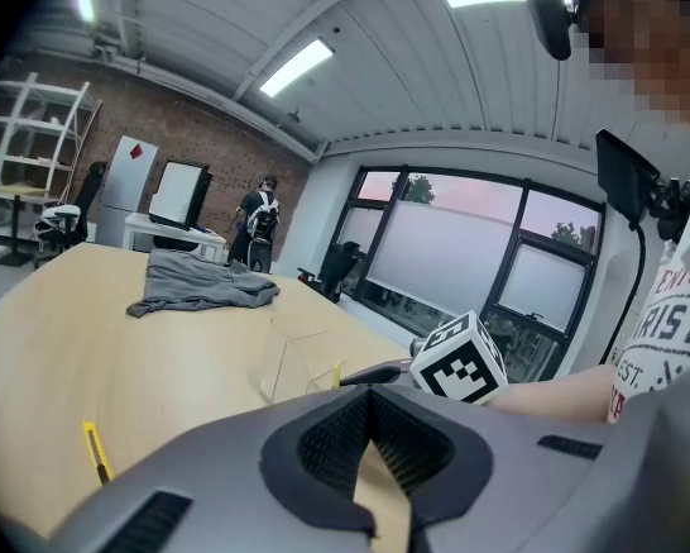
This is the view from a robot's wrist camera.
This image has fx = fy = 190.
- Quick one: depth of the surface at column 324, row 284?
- 2.337 meters
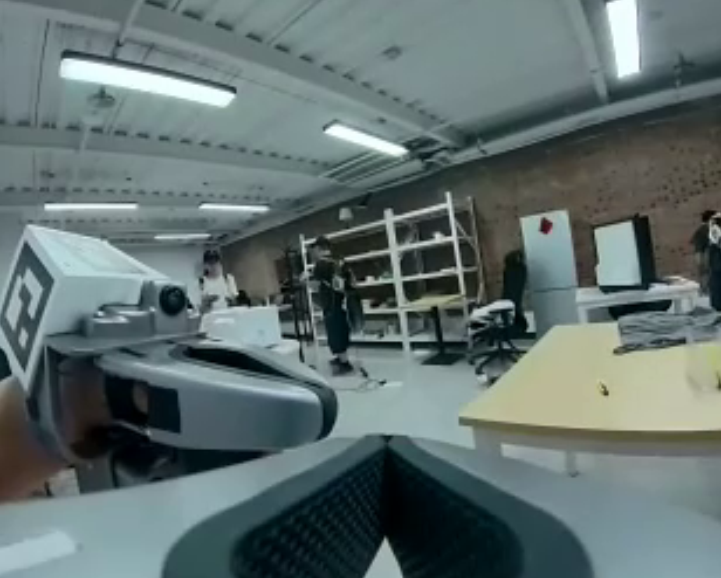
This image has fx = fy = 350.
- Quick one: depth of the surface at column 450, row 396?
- 3.034 meters
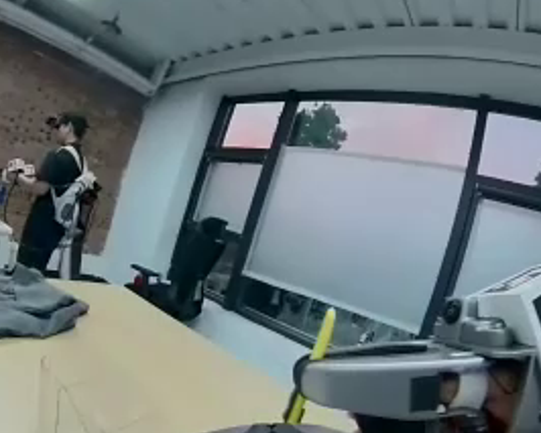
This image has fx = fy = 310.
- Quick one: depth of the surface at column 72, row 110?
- 3.249 meters
